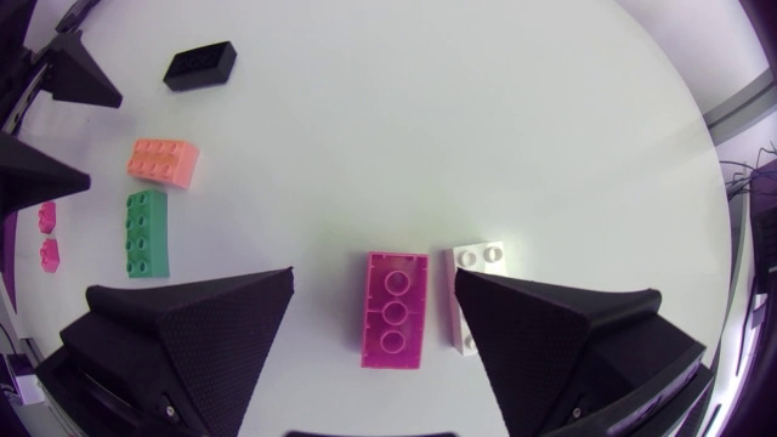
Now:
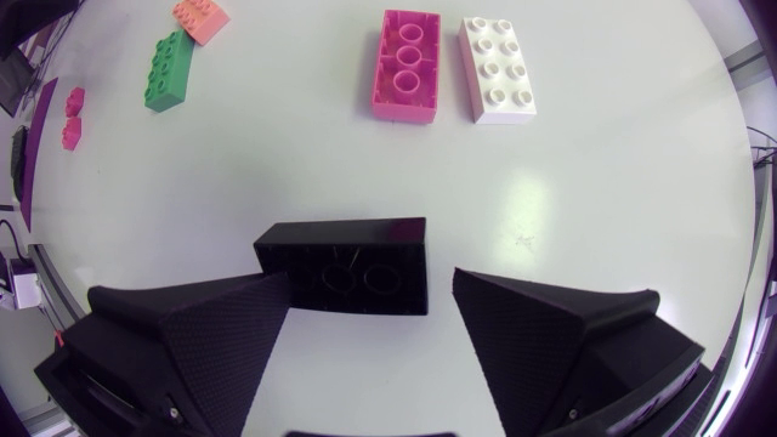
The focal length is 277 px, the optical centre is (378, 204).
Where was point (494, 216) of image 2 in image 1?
[466, 410]
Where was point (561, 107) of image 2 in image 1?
hidden
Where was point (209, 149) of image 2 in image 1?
hidden
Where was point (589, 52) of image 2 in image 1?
[577, 224]
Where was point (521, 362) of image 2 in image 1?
on the gripper
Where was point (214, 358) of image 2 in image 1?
on the gripper
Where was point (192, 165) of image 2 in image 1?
hidden
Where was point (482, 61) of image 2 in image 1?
hidden
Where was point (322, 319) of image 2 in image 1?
out of view
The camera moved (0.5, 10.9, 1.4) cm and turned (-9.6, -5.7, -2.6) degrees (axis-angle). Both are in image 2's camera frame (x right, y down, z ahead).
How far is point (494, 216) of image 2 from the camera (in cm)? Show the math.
Match in image 1: (466, 410)
Lens distortion: too large to triangulate
Depth ~ 14.1 cm
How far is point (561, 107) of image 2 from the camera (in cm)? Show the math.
Match in image 1: hidden, so can't triangulate
Depth ~ 14.0 cm
